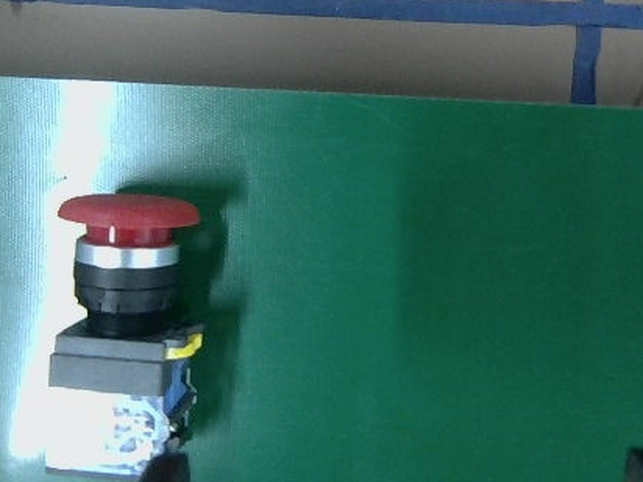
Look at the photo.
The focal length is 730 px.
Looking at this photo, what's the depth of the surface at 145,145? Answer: 22.9cm.
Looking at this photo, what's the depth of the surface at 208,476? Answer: 23.5cm.
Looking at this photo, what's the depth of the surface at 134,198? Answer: 22.1cm.
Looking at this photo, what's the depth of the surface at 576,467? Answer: 22.3cm.
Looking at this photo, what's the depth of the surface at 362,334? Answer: 22.8cm.
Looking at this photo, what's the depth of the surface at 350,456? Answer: 23.0cm.
